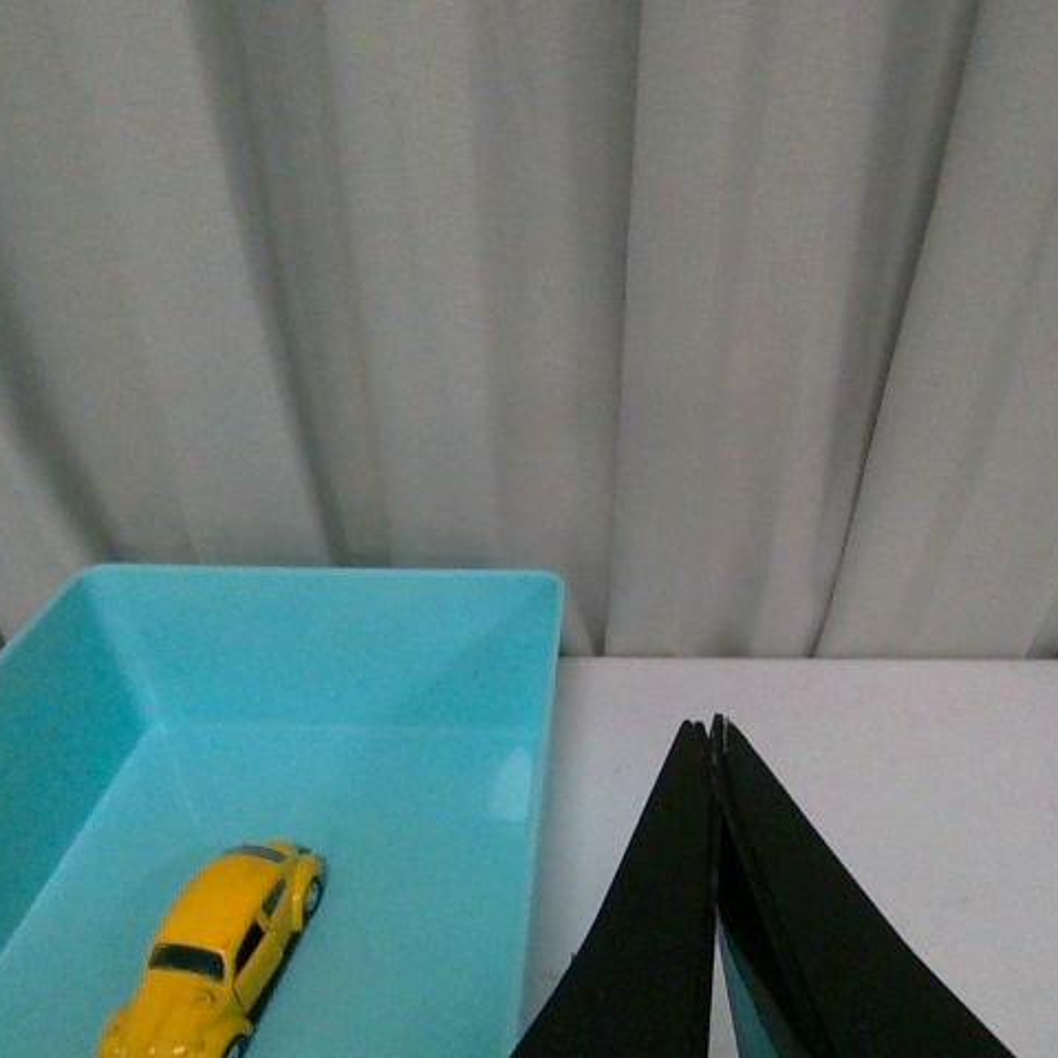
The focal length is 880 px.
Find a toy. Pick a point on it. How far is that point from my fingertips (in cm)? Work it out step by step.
Where the fingertips would meet: at (689, 727), depth ~ 10.2 cm
Toy: at (219, 948), depth ~ 32.7 cm
Forward = object depth - fingertip depth = 32.7 - 10.2 = 22.5 cm
Right of the fingertips ~ -15.6 cm
Down from the fingertips ~ 13.1 cm
Straight-line distance = sqrt(forward**2 + right**2 + down**2) = sqrt(22.5**2 + (-15.6)**2 + 13.1**2) = 30.4 cm
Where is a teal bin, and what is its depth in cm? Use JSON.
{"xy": [179, 715], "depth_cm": 47.5}
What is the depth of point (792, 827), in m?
0.079
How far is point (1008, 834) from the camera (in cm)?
43.5
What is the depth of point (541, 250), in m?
0.390
